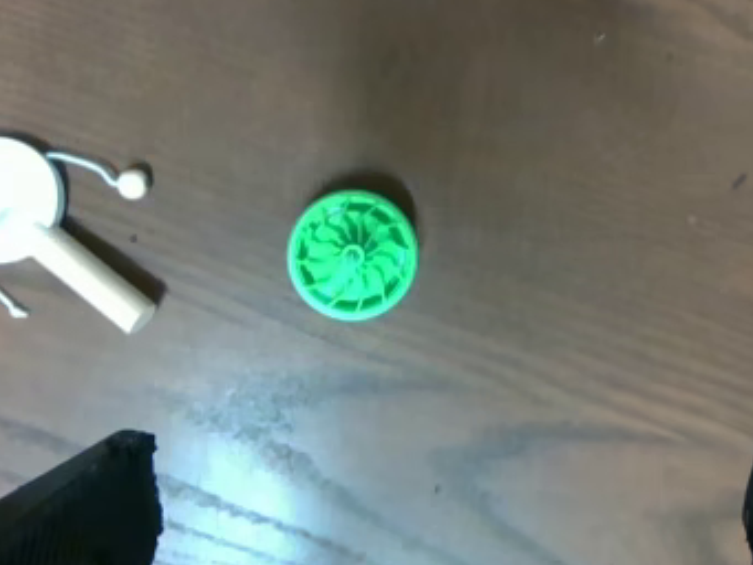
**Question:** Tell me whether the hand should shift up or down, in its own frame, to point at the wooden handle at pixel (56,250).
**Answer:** It's down in the gripper's frame.

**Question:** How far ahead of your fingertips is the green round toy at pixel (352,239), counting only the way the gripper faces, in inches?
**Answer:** That'd be 7.2 in.

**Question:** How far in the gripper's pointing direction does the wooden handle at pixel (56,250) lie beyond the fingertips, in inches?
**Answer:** The wooden handle at pixel (56,250): 7.0 in.

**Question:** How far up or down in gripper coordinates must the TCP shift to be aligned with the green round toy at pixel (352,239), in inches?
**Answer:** Shift 2.4 in down.

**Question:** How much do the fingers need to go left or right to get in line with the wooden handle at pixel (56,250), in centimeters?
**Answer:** Something like 15.3 cm left.

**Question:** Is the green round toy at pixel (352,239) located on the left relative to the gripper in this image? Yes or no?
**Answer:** yes

